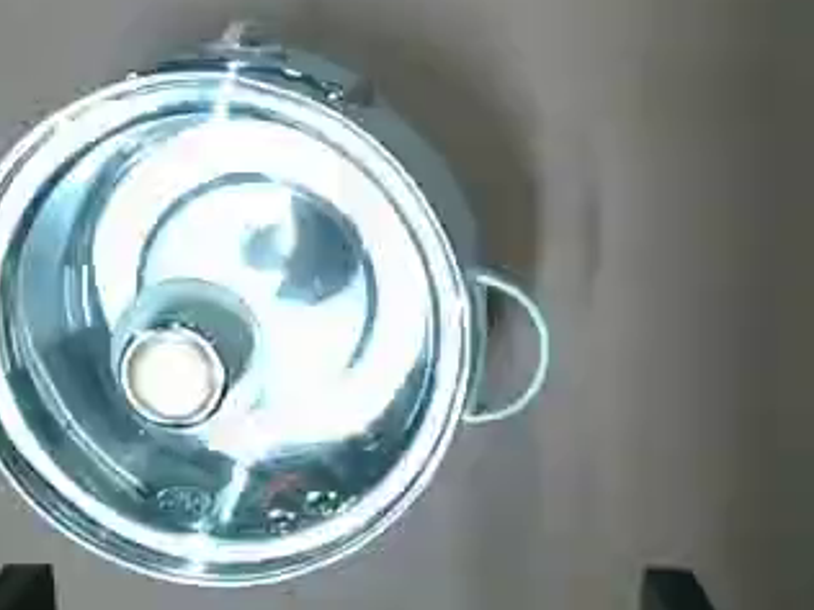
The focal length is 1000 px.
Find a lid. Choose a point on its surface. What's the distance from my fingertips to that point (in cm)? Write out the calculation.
Where the fingertips would meet: at (356, 582), depth ≈ 15.6 cm
Lid: at (212, 333), depth ≈ 41.6 cm
Forward = object depth - fingertip depth = 41.6 - 15.6 = 26.0 cm
Right of the fingertips ≈ -7.3 cm
Down from the fingertips ≈ -2.0 cm
Straight-line distance = √(forward² + right² + down²) = √(26.0² + (-7.3)² + (-2.0)²) = 27.1 cm
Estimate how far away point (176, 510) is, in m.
0.500
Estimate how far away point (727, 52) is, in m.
0.551
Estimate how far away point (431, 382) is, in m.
0.475
